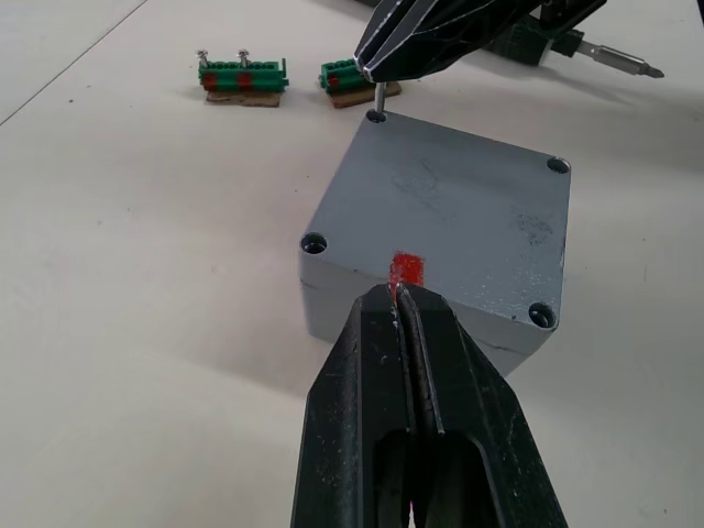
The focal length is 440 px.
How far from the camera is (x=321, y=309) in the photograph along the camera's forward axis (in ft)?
0.49

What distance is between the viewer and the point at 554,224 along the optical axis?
136 mm

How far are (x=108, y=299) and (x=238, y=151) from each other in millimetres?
98

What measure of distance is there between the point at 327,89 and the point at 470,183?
137mm

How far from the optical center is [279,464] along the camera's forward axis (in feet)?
0.47

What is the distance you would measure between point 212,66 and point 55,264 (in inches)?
5.21

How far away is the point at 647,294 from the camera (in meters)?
0.19

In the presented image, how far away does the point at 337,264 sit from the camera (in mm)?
123

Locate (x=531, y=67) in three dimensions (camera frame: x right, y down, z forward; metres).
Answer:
(0.117, -0.127, 0.281)

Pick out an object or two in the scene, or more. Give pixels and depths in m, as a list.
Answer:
- grey lid (451, 220): 0.134 m
- small metal screw (376, 107): 0.161 m

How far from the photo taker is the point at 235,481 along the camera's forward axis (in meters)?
0.14

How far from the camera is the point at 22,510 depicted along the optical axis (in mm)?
133

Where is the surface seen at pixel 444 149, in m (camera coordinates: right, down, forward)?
(0.032, -0.040, 0.152)

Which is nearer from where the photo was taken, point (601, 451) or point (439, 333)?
point (439, 333)

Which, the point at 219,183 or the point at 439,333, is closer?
the point at 439,333

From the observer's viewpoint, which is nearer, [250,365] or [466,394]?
[466,394]

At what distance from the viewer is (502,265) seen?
0.13 meters

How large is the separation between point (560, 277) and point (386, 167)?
0.210ft
